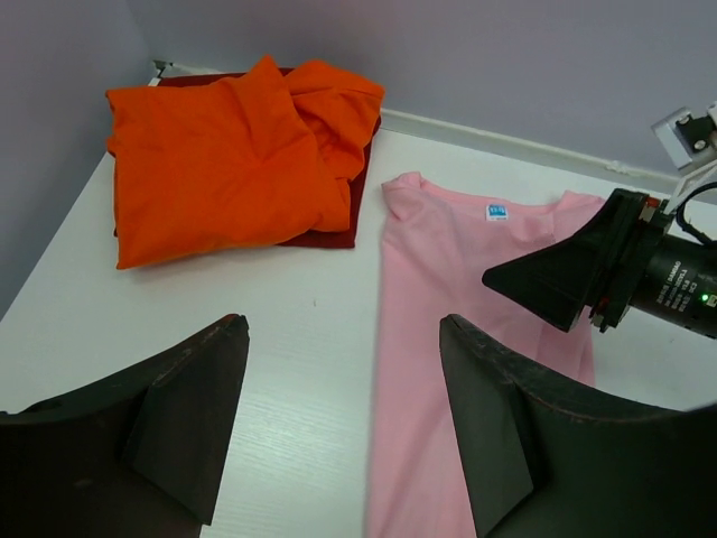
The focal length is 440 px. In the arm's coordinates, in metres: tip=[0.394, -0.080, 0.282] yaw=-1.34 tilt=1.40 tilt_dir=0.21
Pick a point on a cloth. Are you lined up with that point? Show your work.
Cloth: at (230, 163)
Where the gripper would land if it went straight down: (328, 440)
Offset right in the image ≈ -0.107 m
Offset up in the image ≈ 0.251 m
Image right, in the arm's axes = (cos(yaw), sin(yaw)) = (cos(-1.34), sin(-1.34)) = (0.229, -0.973)
Image up, in the arm's axes = (-sin(yaw), cos(yaw)) = (0.973, 0.229)
Move = offset right × image right + offset up × image up = -0.107 × (0.229, -0.973) + 0.251 × (0.973, 0.229) = (0.220, 0.162) m
Target = tip + move = (0.394, -0.080) + (0.220, 0.162) = (0.614, 0.082) m
Distance to move = √(0.220² + 0.162²) = 0.273 m
Lined up (within 0.02 m)? 0.273 ≥ 0.02, so no
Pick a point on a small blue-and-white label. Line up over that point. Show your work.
Small blue-and-white label: at (496, 212)
Where the gripper would land if it went straight down: (328, 440)
Offset right in the image ≈ 0.181 m
Offset up in the image ≈ 0.240 m
Image right, in the arm's axes = (cos(yaw), sin(yaw)) = (cos(-1.34), sin(-1.34)) = (0.229, -0.973)
Image up, in the arm's axes = (-sin(yaw), cos(yaw)) = (0.973, 0.229)
Move = offset right × image right + offset up × image up = 0.181 × (0.229, -0.973) + 0.240 × (0.973, 0.229) = (0.275, -0.121) m
Target = tip + move = (0.394, -0.080) + (0.275, -0.121) = (0.669, -0.201) m
Distance to move = √(0.275² + (-0.121)²) = 0.300 m
Lined up before moving (within 0.02 m)? 0.300 ≥ 0.02, so no
